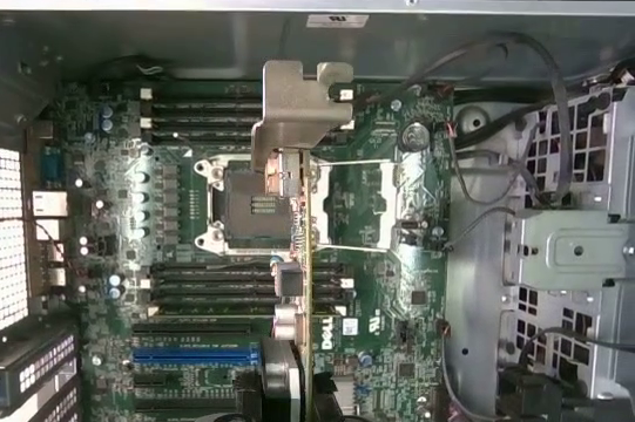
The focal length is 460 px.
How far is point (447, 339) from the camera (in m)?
0.378
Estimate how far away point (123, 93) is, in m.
0.340
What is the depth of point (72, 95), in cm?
33.9
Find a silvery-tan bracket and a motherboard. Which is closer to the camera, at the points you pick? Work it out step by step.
Silvery-tan bracket: at (301, 111), depth ≈ 12.5 cm
Motherboard: at (181, 240), depth ≈ 35.1 cm
Comparison: 12.5 < 35.1
Closer: silvery-tan bracket
